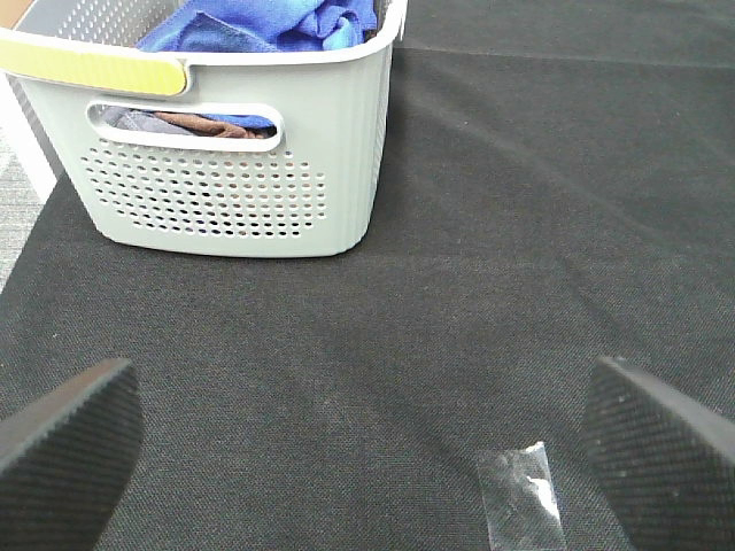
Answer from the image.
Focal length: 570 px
[INFO] nearer of the point at (x=404, y=130) and the basket seen at (x=230, y=195): basket seen at (x=230, y=195)
[INFO] more distant of the blue folds seen at (x=264, y=22) / the point at (x=450, y=484): blue folds seen at (x=264, y=22)
[INFO] z offset the point at (x=410, y=418) from the point at (x=714, y=482) (cm): 30
[INFO] the point at (x=293, y=356) range from camera (cm): 41
[INFO] 3D distance between the basket seen at (x=230, y=195) and the blue folds seen at (x=264, y=22) (cm): 24
[INFO] camera depth of the point at (x=171, y=257) (cm): 46
